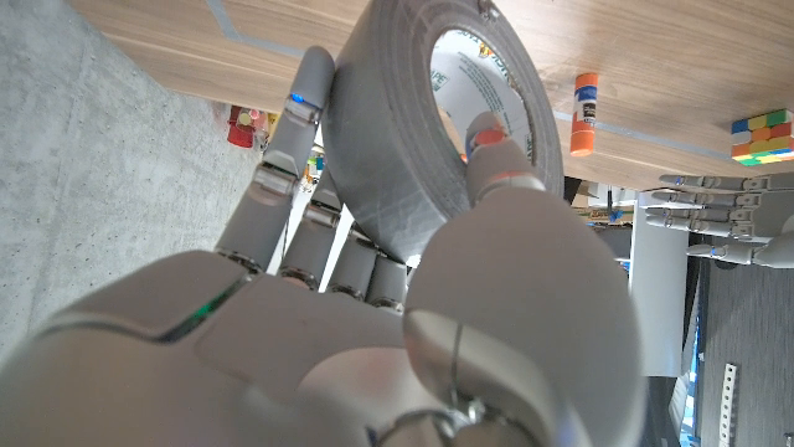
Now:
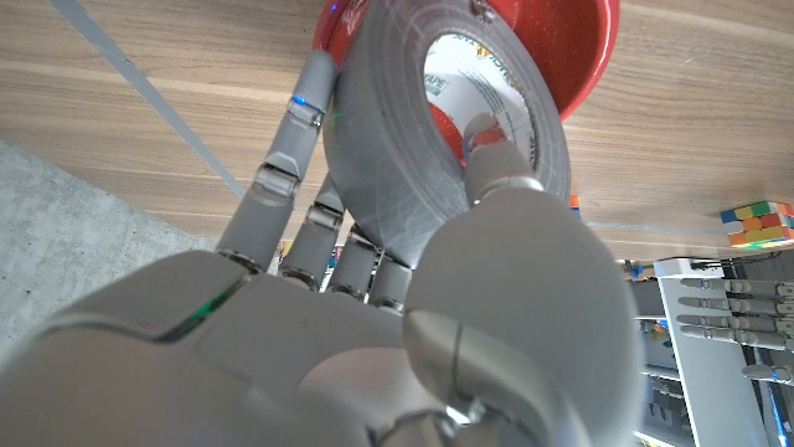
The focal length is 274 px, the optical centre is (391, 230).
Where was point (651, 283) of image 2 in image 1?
[628, 229]
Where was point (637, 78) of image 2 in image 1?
out of view
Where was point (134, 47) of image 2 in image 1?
out of view
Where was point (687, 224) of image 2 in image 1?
[693, 138]
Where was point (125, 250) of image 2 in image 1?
[83, 76]
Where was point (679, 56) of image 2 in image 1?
out of view
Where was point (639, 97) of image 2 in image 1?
out of view
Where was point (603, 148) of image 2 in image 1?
out of view
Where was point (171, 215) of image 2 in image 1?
[136, 46]
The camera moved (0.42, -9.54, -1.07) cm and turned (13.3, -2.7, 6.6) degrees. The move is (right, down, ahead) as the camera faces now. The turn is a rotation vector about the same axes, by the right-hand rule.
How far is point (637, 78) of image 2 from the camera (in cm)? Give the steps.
Match in image 1: out of view, so can't triangulate
Estimated depth ≈ 22.2 cm
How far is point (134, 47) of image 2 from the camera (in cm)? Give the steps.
Match in image 1: out of view, so can't triangulate
Estimated depth ≈ 20.6 cm
